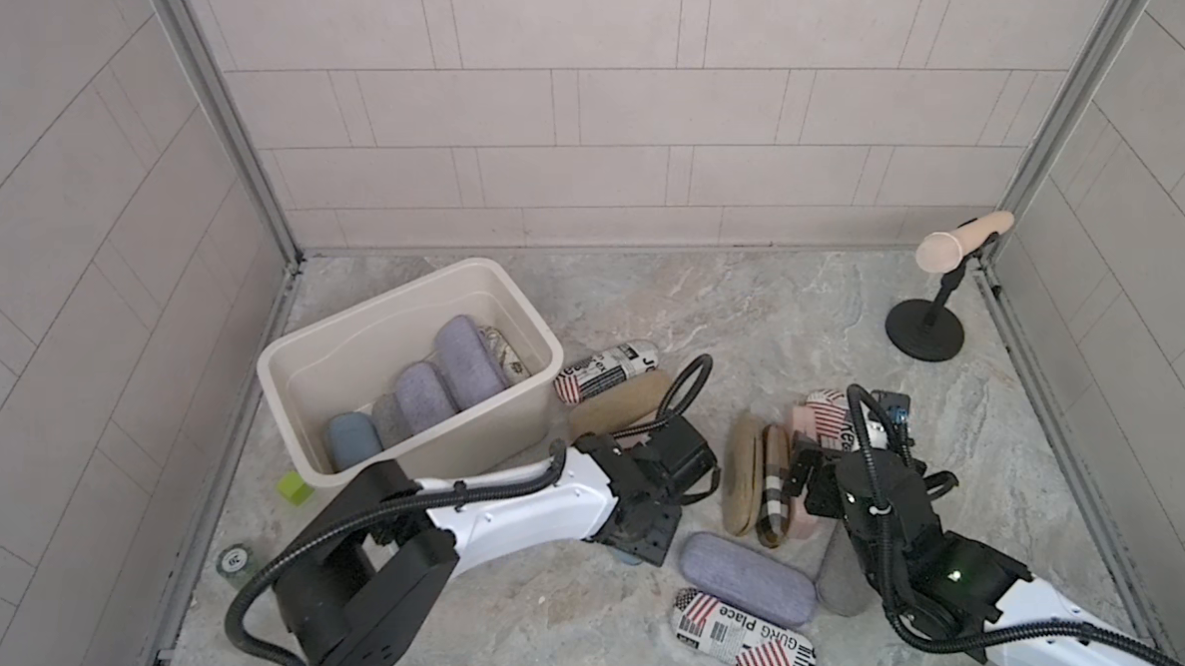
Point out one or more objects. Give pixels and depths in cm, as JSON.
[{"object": "blue oval case", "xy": [352, 434], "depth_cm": 96.1}, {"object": "cream patterned glasses case", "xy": [508, 365], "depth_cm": 99.1}, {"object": "lilac case", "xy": [425, 400], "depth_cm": 94.4}, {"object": "dark grey oval case", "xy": [390, 421], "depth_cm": 97.5}, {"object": "pink microphone on black stand", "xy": [931, 332], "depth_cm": 110.2}, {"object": "flag newspaper case front", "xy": [776, 655], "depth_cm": 79.2}]
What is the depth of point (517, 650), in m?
0.824
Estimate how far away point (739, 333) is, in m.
1.122
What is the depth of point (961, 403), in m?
1.036
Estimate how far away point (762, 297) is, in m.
1.172
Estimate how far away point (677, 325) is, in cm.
113.3
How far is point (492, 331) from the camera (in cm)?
103.5
